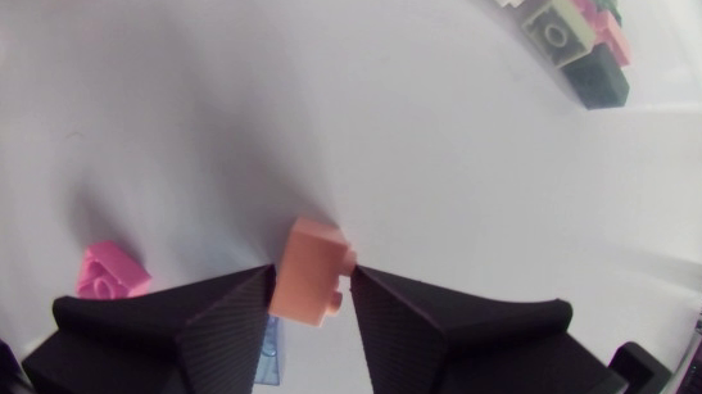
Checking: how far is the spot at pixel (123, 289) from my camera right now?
About 0.096 m

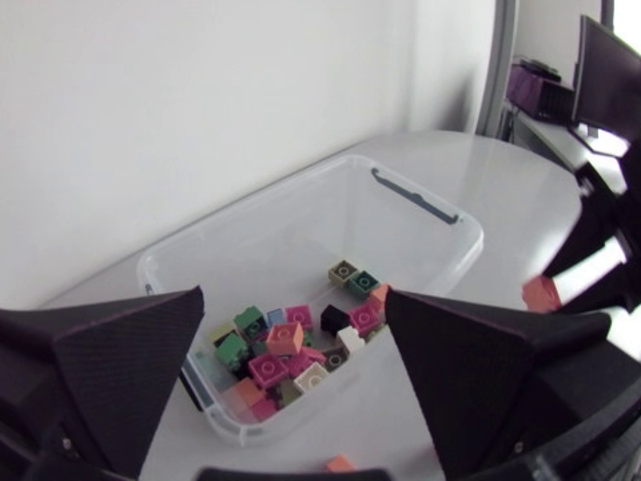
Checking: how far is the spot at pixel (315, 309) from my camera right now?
About 0.407 m

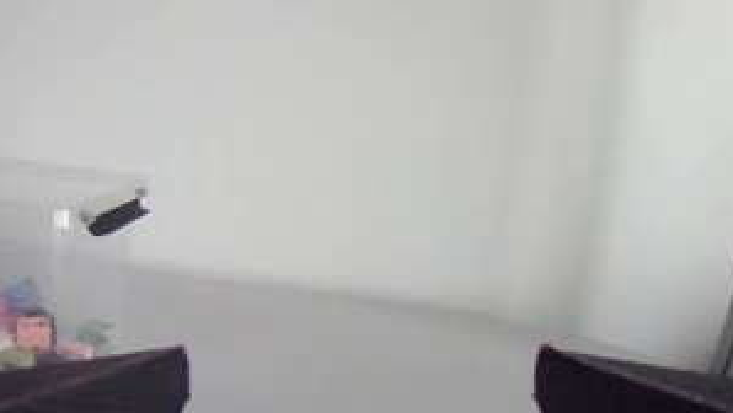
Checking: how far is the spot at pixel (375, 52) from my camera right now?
About 0.758 m

